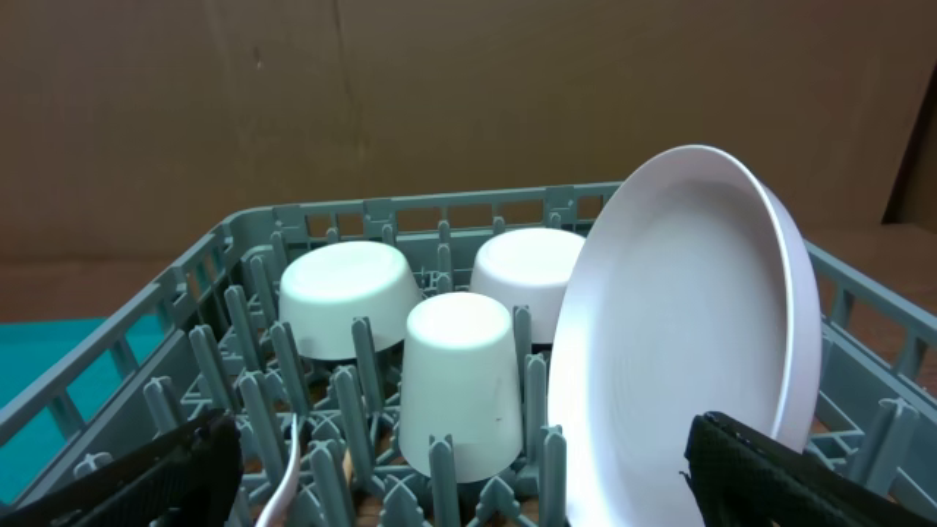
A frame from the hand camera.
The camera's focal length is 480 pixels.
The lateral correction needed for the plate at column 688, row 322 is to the right.
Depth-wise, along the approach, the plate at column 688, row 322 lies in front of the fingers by 119 millimetres.
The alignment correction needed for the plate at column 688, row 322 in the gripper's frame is 105 millimetres to the right and 47 millimetres down.
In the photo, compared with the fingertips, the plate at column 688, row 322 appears higher.
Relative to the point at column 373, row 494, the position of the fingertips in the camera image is higher.
